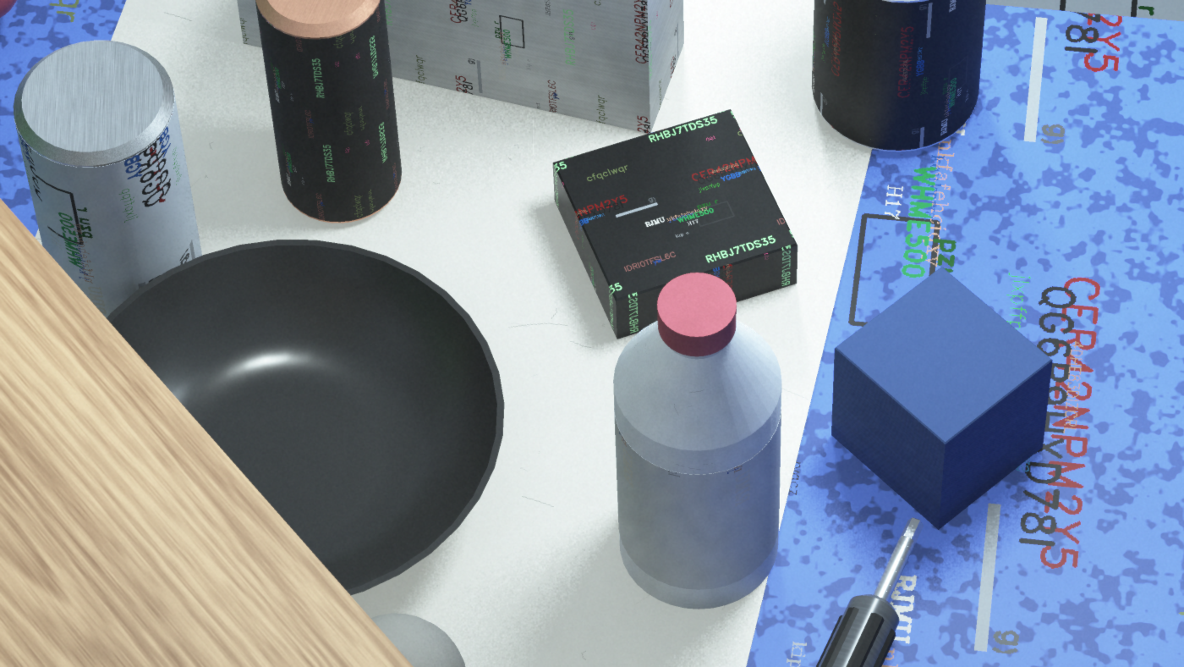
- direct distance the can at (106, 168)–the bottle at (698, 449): 0.28 m
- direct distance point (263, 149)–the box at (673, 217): 0.19 m
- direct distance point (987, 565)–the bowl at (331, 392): 0.29 m
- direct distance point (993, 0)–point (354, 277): 1.08 m
